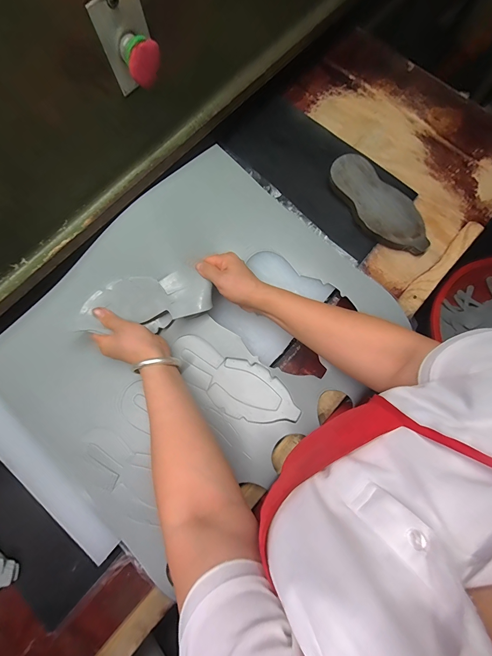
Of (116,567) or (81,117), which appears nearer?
(81,117)

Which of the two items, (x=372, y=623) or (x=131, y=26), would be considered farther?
(x=131, y=26)

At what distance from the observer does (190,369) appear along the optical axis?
0.461 meters

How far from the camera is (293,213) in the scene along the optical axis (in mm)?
513

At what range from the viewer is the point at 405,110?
58.4 centimetres

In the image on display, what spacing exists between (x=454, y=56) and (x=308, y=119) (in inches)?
49.47

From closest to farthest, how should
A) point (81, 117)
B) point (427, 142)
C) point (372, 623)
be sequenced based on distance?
point (372, 623) → point (81, 117) → point (427, 142)

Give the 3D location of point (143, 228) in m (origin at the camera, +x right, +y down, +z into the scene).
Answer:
(-0.184, -0.180, 0.540)

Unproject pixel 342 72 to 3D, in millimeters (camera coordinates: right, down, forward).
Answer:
(192, -510, 598)

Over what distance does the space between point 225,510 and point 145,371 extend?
0.637 feet

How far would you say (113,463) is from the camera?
43.6 cm

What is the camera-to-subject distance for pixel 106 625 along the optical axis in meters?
0.419

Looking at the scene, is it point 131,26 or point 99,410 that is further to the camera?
point 99,410

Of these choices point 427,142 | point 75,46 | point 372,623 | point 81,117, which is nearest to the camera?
point 372,623

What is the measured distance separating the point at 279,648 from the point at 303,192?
602mm

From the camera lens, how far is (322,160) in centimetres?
56.5

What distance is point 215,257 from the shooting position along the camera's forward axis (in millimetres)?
425

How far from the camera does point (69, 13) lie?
28.2cm

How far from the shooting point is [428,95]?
58.6 centimetres

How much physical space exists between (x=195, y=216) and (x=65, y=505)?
19.84 inches

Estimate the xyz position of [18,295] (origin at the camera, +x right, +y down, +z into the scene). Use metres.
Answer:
(-0.334, -0.047, 0.438)

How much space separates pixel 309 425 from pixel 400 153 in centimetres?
53.0

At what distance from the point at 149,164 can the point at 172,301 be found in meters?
0.225
